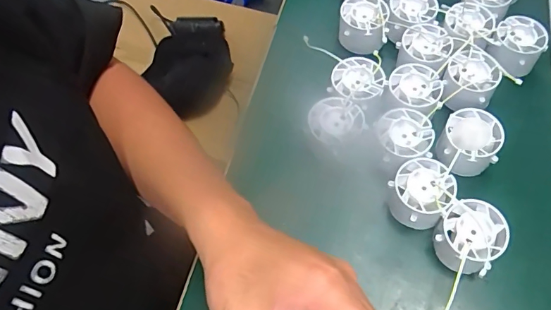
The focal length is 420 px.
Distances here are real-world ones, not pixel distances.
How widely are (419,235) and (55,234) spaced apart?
0.26m

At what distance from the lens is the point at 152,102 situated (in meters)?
0.37

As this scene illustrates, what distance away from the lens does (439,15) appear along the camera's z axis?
0.41 metres

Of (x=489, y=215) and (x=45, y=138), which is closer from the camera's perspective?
(x=45, y=138)

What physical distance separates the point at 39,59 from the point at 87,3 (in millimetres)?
126

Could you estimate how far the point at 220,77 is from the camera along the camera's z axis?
87.4 centimetres

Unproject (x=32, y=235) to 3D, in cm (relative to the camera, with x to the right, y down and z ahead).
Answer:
(-12.9, 4.4, 24.7)

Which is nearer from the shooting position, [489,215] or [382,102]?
[489,215]

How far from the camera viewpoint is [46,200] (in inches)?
10.07

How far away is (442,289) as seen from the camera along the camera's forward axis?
1.095ft

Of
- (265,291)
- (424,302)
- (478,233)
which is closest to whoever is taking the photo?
(265,291)

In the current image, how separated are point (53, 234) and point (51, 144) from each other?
0.175 feet

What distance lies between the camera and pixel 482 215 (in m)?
0.31

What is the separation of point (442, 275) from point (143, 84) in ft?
0.98

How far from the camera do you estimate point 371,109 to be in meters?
0.37

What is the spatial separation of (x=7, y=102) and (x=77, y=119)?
4.8cm

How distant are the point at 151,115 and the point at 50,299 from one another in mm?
155

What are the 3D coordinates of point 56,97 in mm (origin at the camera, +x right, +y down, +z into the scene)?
(-132, -35, 283)

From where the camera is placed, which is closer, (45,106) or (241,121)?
(45,106)

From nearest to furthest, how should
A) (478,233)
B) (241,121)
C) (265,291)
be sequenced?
(265,291), (478,233), (241,121)

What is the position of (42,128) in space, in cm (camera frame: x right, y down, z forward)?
(-13.4, -1.5, 26.9)

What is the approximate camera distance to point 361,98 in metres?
0.38

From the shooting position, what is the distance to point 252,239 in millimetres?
261
